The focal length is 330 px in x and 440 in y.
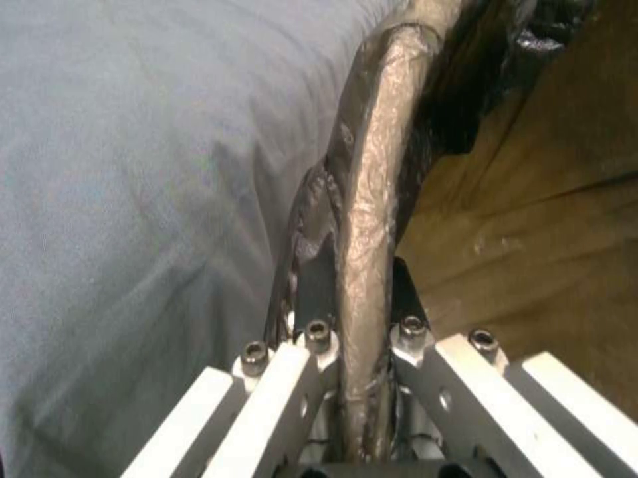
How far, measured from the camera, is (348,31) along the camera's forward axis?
0.272 meters

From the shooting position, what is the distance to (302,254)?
13.2cm
